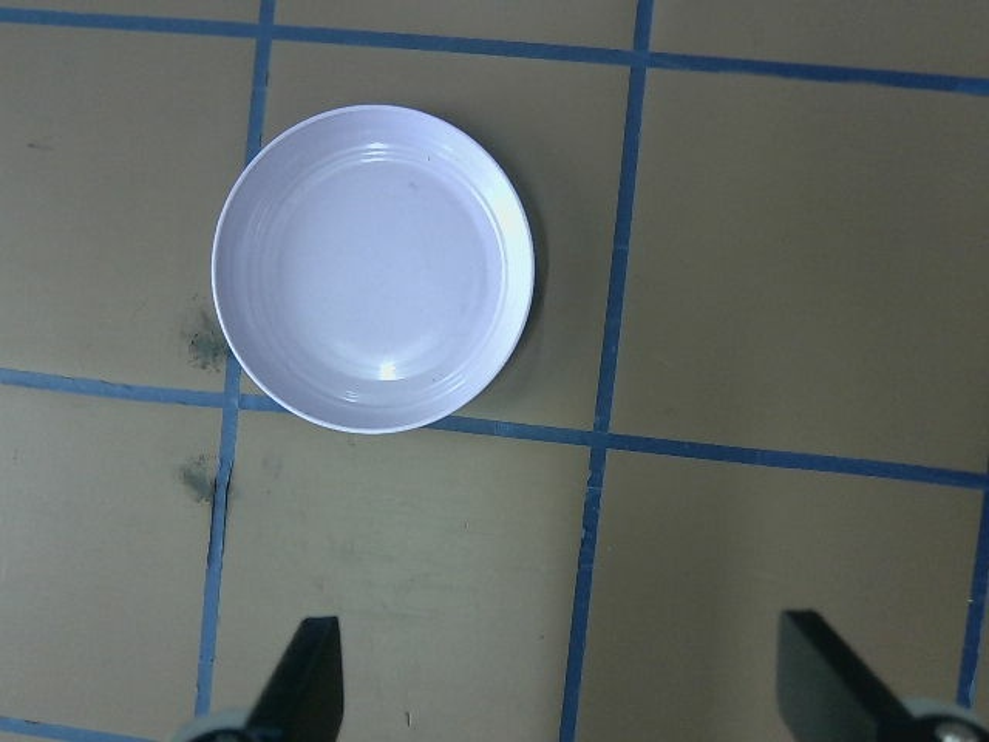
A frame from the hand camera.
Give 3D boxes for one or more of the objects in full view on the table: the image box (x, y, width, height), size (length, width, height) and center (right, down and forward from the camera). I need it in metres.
- white plate: [212, 105, 321, 328]; [0.192, 0.191, 0.023]; [-0.074, -0.062, 0.446] m

